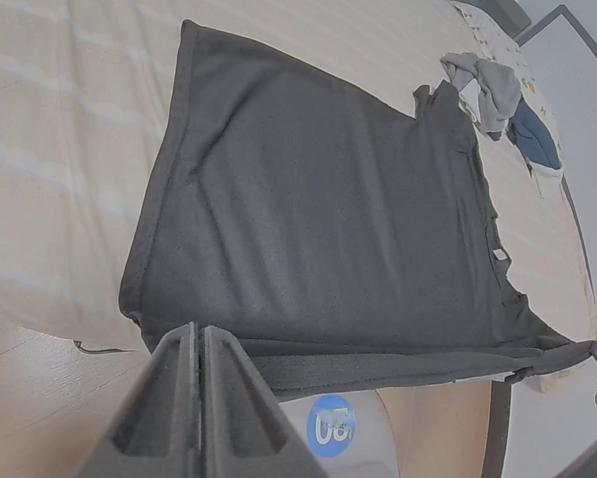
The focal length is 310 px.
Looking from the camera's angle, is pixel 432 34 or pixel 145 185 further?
pixel 432 34

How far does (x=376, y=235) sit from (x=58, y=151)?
315 millimetres

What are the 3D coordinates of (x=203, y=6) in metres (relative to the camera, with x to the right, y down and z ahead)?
(-0.100, -0.281, 0.305)

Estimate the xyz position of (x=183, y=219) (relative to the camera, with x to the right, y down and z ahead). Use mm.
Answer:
(-84, -13, 223)

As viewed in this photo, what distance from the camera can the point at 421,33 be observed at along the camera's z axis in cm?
73.6

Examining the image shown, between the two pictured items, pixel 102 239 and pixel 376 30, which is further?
pixel 376 30

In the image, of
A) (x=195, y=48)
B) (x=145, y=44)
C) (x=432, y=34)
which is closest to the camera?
(x=145, y=44)

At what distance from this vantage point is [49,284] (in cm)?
16.8

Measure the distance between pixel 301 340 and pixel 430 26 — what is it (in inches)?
38.87

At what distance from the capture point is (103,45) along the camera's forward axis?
0.704 ft

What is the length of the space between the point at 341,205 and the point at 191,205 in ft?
0.532

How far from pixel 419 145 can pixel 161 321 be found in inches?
17.11

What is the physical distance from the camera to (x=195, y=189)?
0.772ft

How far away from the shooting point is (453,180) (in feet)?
1.662

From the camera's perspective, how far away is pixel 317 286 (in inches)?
11.17

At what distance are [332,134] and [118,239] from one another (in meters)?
0.261

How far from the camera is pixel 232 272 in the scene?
0.238 meters

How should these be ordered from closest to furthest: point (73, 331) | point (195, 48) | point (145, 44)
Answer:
point (73, 331)
point (145, 44)
point (195, 48)

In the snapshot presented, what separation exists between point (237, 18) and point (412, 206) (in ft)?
1.072

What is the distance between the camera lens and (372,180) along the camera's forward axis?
1.241ft

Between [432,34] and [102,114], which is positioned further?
[432,34]

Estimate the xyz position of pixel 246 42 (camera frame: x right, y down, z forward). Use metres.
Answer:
(-0.049, -0.220, 0.310)

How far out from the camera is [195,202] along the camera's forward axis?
233 mm
